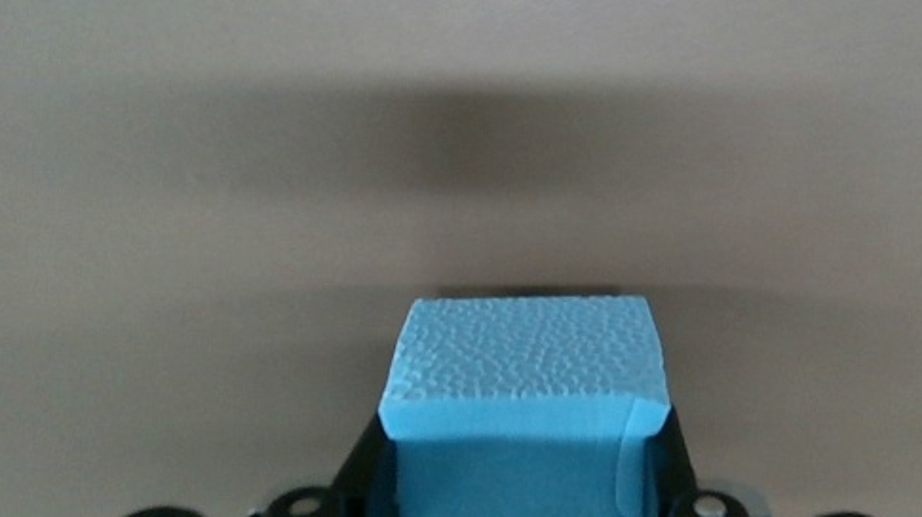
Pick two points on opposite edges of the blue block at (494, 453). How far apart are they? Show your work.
Physical span ≈ 4.8 cm
Opposite edges: (398, 453), (643, 453)
Span in the image = 643 - 398 = 245 px
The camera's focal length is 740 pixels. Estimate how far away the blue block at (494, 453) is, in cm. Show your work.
Depth = focal length · physical span / span in the image = 740 · 4.8 / 245 = 14.5 cm
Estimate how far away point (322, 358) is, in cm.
20.9
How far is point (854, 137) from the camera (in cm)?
20.2
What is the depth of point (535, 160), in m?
0.20
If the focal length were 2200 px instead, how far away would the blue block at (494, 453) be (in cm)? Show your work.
Depth = focal length · physical span / span in the image = 2200 · 4.8 / 245 = 43.1 cm
